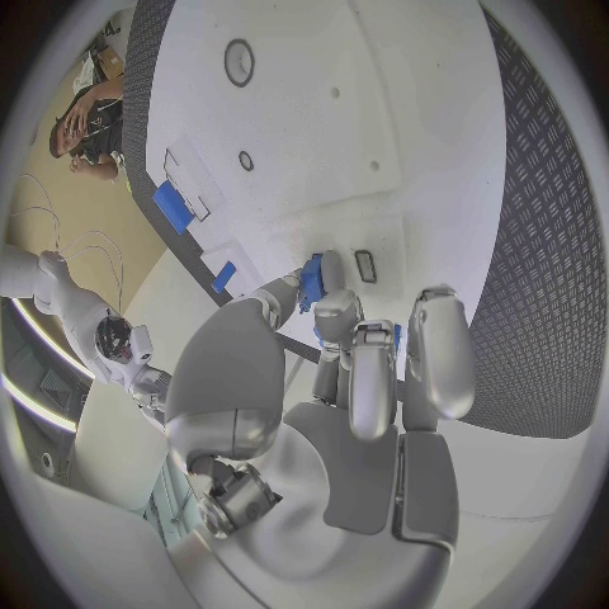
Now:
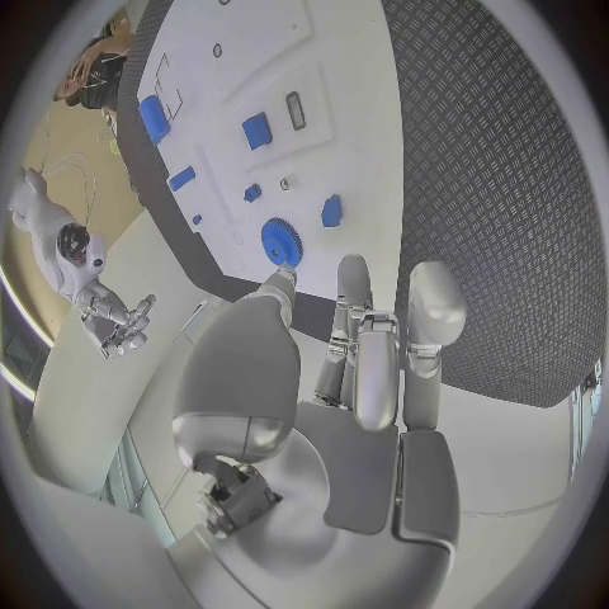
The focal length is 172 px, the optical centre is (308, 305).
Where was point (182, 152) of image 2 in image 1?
[213, 238]
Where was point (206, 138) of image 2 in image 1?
[243, 239]
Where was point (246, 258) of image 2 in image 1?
[296, 331]
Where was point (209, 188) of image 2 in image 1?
[254, 283]
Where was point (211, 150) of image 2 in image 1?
[251, 251]
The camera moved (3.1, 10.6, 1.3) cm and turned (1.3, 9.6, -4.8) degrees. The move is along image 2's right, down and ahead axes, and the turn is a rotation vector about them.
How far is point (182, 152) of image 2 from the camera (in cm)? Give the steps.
In image 1: (213, 238)
Lens distortion: too large to triangulate
Estimated depth ≈ 18.6 cm
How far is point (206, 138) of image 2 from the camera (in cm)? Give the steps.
In image 1: (243, 239)
Lens distortion: too large to triangulate
Estimated depth ≈ 15.6 cm
